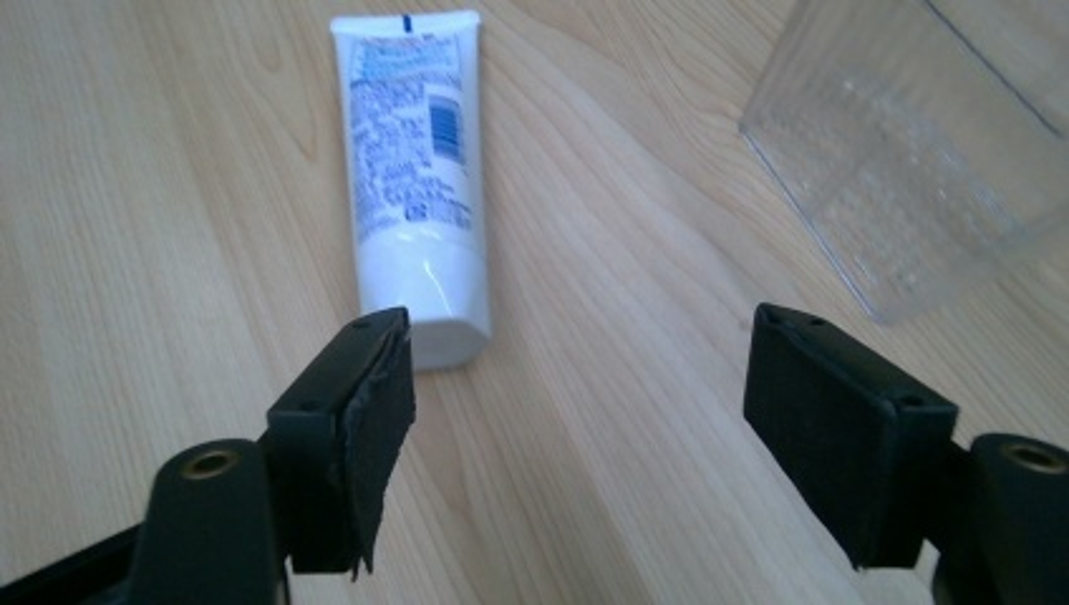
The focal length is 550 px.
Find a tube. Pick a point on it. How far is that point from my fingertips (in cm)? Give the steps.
Where the fingertips would meet: pixel (577, 334), depth ≈ 11.2 cm
Tube: pixel (417, 190), depth ≈ 16.6 cm
Ahead = object depth - fingertip depth = 16.6 - 11.2 = 5.4 cm
Right of the fingertips ≈ -4.4 cm
Down from the fingertips ≈ -4.0 cm
Distance = √(ahead² + right² + down²) = √(5.4² + (-4.4)² + (-4.0)²) = 8.0 cm
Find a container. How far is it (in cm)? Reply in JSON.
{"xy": [913, 139], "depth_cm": 15.4}
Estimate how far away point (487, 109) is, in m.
0.22
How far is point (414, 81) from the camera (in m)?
0.20
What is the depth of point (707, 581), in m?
0.16
